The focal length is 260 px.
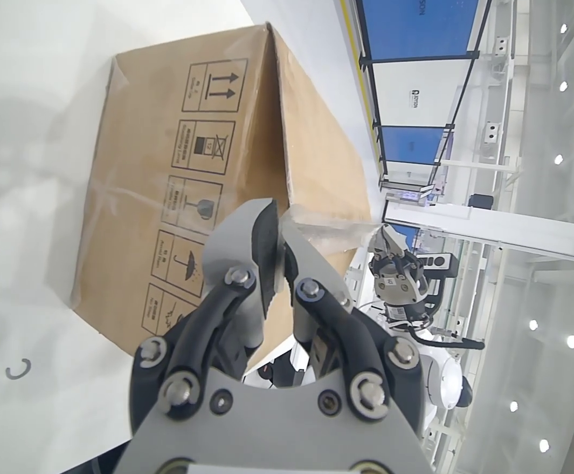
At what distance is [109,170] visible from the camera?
204 mm

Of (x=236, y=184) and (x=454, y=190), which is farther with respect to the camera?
(x=454, y=190)

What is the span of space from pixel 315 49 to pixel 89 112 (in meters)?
2.123

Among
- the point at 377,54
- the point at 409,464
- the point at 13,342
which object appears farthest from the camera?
the point at 377,54

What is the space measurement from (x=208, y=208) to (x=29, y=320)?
0.193 meters

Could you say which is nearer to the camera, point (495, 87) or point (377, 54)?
point (377, 54)

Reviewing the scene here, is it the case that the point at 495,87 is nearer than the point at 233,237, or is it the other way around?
the point at 233,237

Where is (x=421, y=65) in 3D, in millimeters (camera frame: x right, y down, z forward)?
(1448, -1841, 2633)

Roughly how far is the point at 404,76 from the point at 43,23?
356.5 centimetres

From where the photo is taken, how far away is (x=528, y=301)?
4867 millimetres

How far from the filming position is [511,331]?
5008 millimetres

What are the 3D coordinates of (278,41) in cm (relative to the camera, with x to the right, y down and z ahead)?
(-0.5, -11.8, 14.5)

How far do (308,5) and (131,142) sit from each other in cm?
206.1

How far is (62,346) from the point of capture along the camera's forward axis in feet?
0.745

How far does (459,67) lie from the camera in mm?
2544

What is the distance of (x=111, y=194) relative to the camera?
7.94 inches

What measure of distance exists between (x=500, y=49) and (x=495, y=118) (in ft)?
3.850

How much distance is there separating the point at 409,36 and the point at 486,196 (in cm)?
387.0

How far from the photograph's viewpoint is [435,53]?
2442 millimetres

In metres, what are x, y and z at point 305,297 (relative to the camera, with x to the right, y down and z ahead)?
(0.006, 0.020, 0.086)

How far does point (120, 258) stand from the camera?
0.197m

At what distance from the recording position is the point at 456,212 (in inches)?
200.58

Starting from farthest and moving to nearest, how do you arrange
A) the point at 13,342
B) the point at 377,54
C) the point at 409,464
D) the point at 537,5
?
1. the point at 537,5
2. the point at 377,54
3. the point at 13,342
4. the point at 409,464
